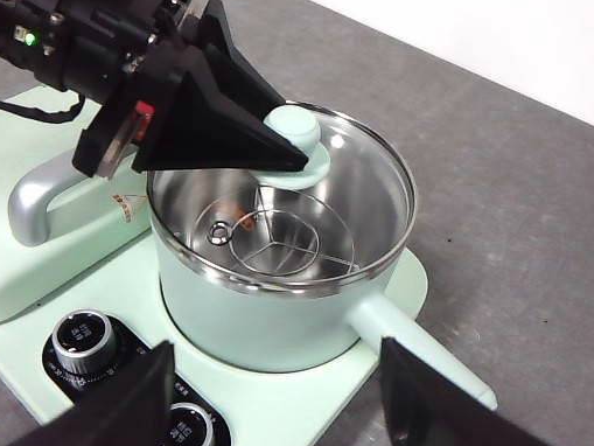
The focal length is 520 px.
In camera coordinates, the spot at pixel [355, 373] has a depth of 0.33 m.
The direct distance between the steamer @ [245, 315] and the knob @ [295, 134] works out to 0.10 m.
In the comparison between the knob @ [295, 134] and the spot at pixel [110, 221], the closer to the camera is the knob @ [295, 134].
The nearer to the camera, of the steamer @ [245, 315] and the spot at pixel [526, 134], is the steamer @ [245, 315].
